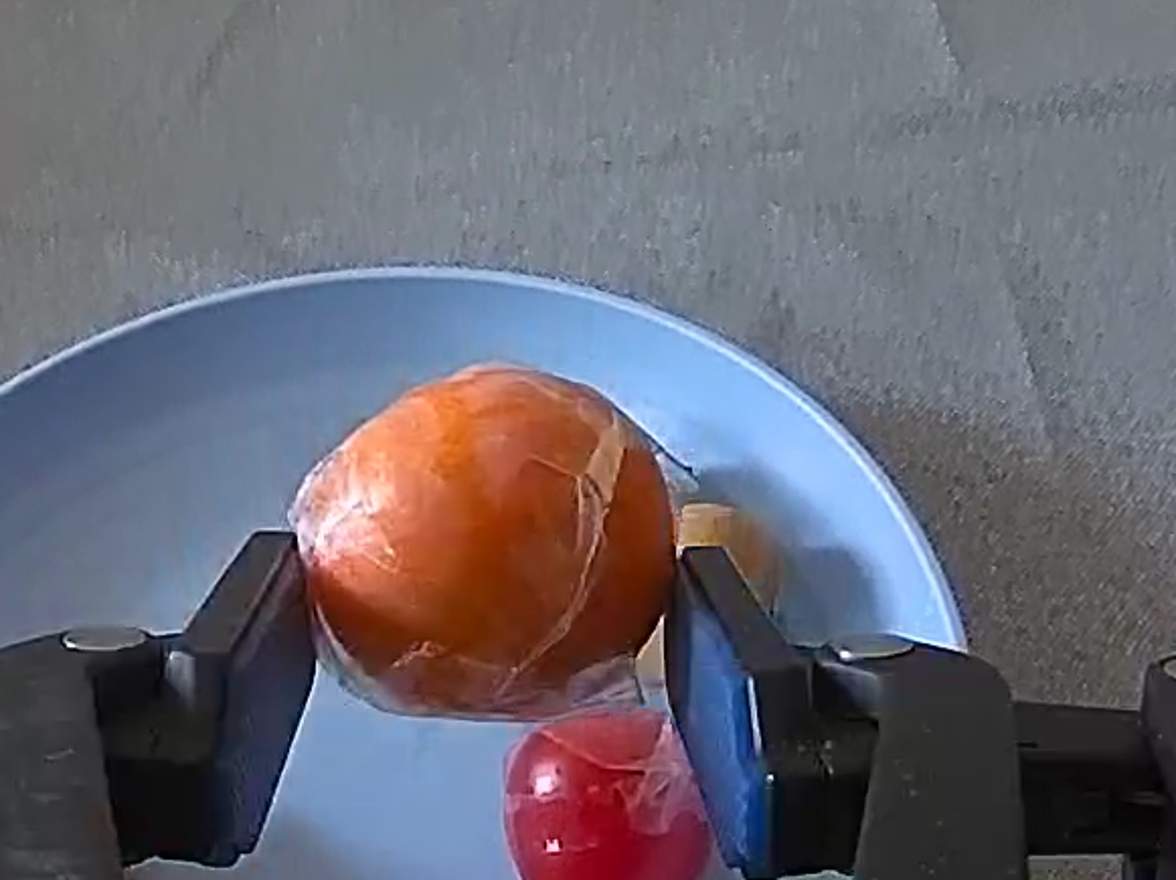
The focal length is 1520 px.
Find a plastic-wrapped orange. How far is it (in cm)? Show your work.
Location: (486, 531)
Opposite edges: (430, 380), (552, 717)
Size in the image = √((552 - 430)² + (717 - 380)²) = 358 px
True size ≈ 3.4 cm
Distance = focal length · true size / size in the image = 1520 · 3.4 / 358 = 14.4 cm
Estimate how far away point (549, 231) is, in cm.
32.8
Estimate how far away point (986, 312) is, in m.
0.286
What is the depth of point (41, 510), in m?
0.269
